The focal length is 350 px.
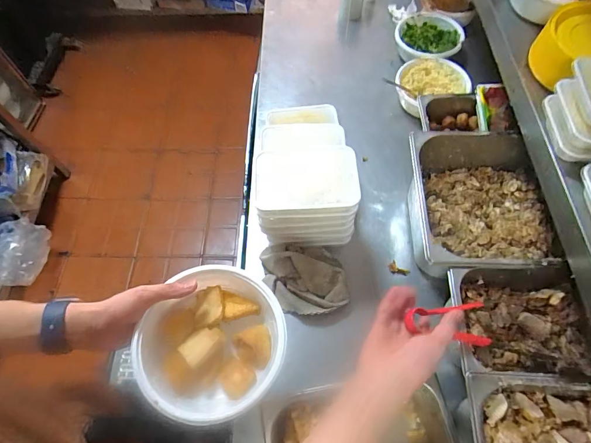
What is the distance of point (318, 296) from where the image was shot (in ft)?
2.05

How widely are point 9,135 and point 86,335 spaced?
5.221ft

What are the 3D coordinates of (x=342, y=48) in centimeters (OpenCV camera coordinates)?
(13.1, -48.9, 99.0)

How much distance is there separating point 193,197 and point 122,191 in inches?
14.31

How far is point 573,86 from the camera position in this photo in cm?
48.2

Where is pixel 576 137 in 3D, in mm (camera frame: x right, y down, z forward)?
(375, -113, 469)

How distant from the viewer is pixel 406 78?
860mm

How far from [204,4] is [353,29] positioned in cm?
166.3

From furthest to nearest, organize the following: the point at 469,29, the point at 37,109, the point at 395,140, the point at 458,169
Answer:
the point at 37,109 > the point at 469,29 > the point at 395,140 > the point at 458,169

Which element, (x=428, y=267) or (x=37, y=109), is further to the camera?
(x=37, y=109)

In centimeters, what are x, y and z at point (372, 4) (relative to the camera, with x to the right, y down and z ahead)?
(23.6, -66.6, 107.9)

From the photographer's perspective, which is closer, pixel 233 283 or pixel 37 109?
pixel 233 283

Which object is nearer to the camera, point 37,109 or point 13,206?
point 13,206

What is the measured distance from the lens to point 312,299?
2.059 ft

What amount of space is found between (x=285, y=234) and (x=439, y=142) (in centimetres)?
34.0

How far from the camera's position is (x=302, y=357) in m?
0.62

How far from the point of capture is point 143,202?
172.6cm

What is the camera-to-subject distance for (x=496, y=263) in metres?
0.53

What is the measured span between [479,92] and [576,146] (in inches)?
11.75

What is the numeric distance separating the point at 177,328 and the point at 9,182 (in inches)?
54.60

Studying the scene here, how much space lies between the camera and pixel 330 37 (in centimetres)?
105.4

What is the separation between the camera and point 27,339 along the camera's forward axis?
36.8 cm

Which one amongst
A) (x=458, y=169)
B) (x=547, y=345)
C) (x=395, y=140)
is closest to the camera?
(x=547, y=345)
